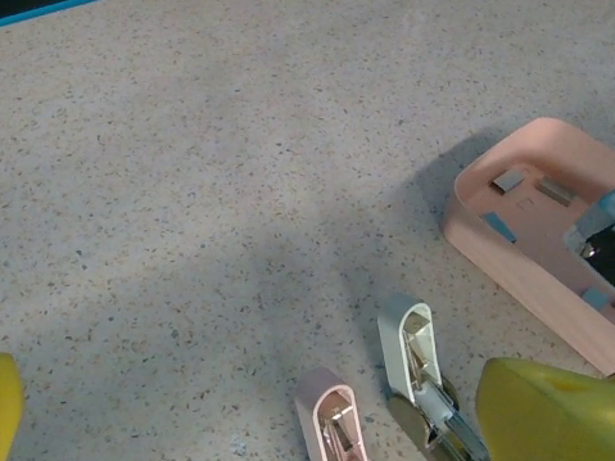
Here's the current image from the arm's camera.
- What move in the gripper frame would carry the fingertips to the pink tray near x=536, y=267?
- Shift 16.6 cm to the right, 9.2 cm down and 17.3 cm forward.
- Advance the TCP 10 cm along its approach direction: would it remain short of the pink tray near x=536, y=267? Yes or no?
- yes
